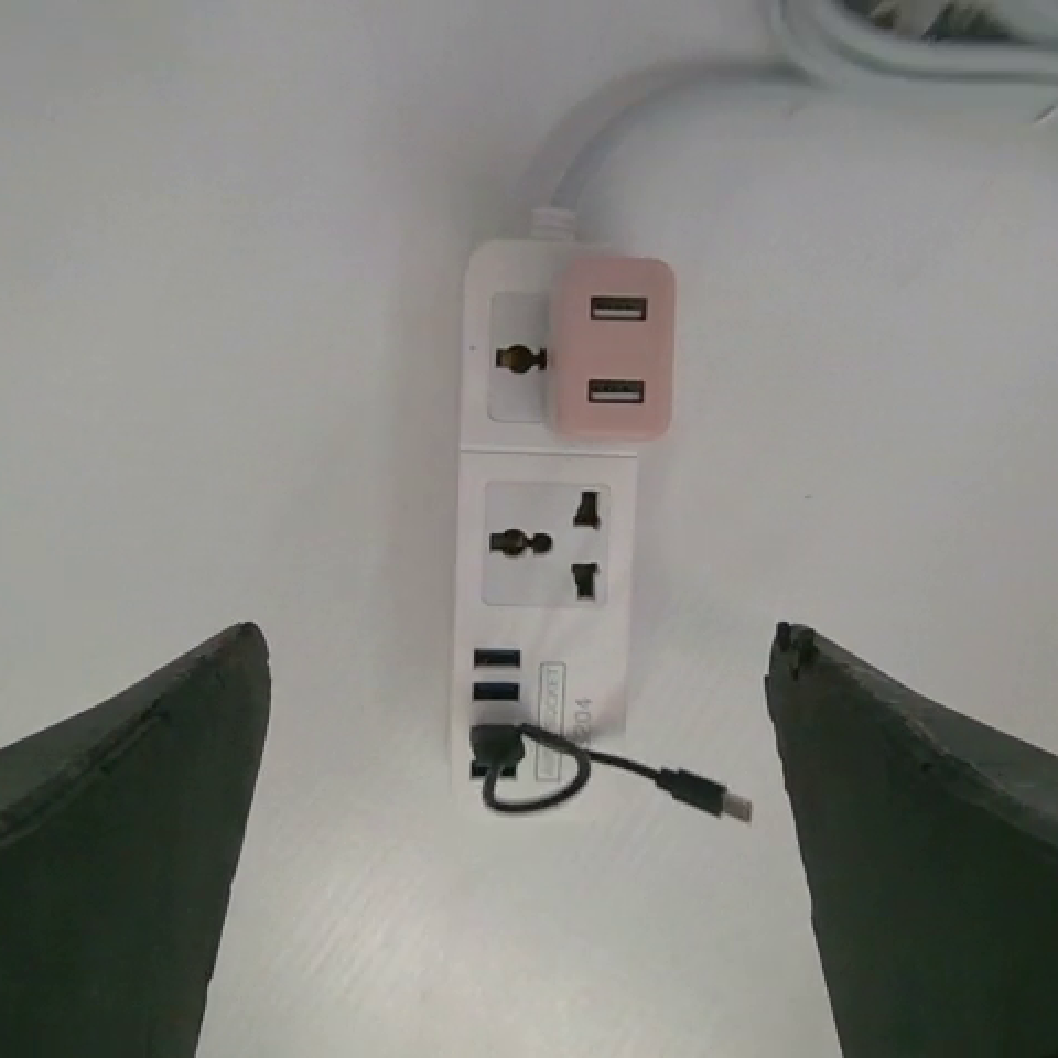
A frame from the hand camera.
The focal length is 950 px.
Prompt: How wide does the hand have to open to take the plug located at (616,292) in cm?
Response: 2.7

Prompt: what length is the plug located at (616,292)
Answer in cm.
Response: 3.9

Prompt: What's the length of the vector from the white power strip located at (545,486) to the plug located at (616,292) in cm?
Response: 6.4

